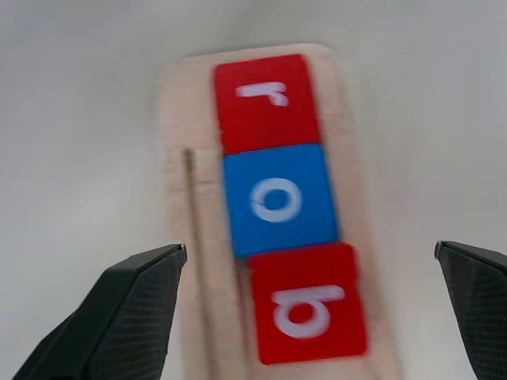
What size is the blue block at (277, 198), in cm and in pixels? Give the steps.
True span ~ 3.2 cm
Endpoints: (228, 206), (331, 190)
Span in pixels = sqrt((331 - 228)**2 + (206 - 190)**2) = 104 px
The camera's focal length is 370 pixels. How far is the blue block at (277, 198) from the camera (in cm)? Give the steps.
Distance = focal length * true span / span in pixels = 370 * 3.2 / 104 = 11.4 cm
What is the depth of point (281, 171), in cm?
11.4
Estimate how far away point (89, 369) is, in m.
0.056
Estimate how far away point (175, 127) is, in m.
0.125
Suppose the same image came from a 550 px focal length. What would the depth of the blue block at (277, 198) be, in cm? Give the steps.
Distance = focal length * true span / span in pixels = 550 * 3.2 / 104 = 16.9 cm
